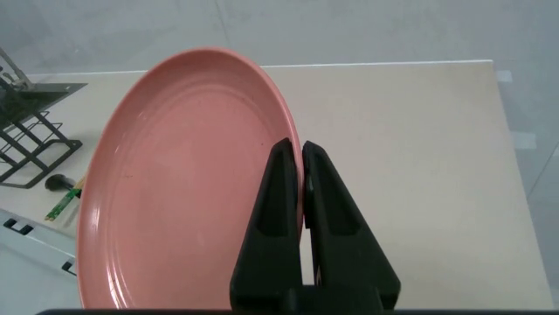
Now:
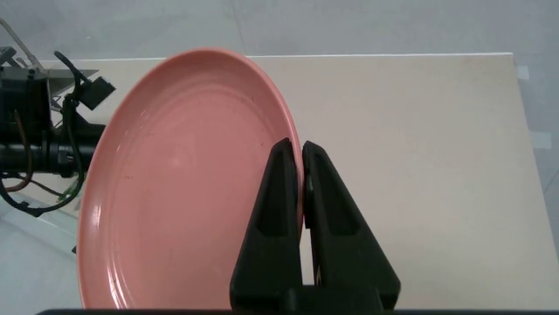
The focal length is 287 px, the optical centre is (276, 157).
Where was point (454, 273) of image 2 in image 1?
[444, 277]
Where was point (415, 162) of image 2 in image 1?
[403, 168]
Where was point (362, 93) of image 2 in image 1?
[350, 101]
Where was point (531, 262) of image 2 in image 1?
[517, 263]
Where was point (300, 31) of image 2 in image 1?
[288, 41]
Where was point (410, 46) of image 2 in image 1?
[396, 54]
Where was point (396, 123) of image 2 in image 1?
[383, 130]
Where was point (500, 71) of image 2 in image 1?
[481, 77]
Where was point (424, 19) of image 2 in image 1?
[407, 28]
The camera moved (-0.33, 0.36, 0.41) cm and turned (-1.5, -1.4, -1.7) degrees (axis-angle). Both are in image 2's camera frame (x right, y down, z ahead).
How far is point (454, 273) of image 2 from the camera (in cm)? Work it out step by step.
Same point in image 1: (444, 277)
Lens distortion: small
Corrected for the turn = (444, 277) rotated by (1.5, 1.4, 1.7) degrees = (448, 275)
Shift in x = 448 - 454 = -6 px, too small to triangulate
Estimated depth ≈ 28.1 cm
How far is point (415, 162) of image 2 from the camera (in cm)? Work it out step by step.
Same point in image 1: (403, 168)
Lens distortion: small
Corrected for the turn = (403, 168) rotated by (1.5, 1.4, 1.7) degrees = (411, 164)
Shift in x = 411 - 415 = -4 px, too small to triangulate
Estimated depth ≈ 39.9 cm
